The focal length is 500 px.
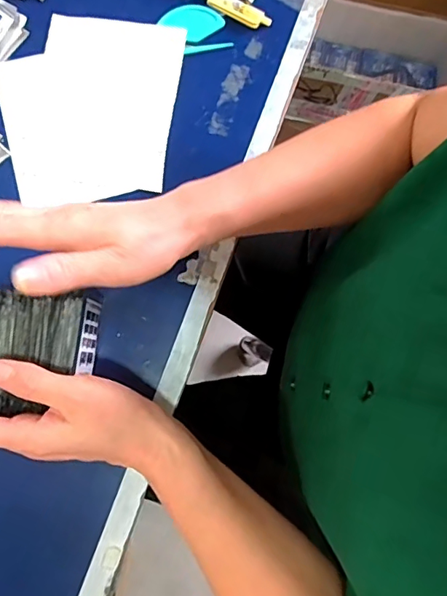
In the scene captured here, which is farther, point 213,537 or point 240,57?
point 240,57

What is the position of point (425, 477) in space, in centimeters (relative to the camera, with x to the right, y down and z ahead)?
(9.3, 8.1, 24.9)

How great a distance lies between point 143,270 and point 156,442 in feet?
0.379

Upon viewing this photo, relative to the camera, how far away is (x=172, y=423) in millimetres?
352

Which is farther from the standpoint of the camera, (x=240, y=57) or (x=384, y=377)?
(x=240, y=57)

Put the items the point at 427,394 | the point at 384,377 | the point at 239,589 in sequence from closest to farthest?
the point at 427,394 → the point at 384,377 → the point at 239,589

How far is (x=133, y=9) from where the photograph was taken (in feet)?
1.405

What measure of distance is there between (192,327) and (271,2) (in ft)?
1.020

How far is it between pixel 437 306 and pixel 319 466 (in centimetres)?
15.1

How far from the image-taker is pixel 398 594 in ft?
0.858

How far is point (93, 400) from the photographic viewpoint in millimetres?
318

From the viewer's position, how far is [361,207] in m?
0.367

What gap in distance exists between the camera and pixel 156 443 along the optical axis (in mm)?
338

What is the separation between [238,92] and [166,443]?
0.301 metres

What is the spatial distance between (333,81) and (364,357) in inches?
18.81

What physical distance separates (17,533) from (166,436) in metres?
0.151

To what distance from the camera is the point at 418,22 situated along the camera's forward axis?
808 millimetres

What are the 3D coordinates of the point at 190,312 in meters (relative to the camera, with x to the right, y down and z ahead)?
(-0.028, 0.010, 0.412)

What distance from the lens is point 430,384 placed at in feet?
0.848

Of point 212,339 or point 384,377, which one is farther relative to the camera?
point 212,339

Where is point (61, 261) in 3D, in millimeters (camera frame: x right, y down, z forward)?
(-92, -21, 276)

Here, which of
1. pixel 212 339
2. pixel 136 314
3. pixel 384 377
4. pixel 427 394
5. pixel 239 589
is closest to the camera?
pixel 427 394

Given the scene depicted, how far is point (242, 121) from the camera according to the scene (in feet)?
1.426
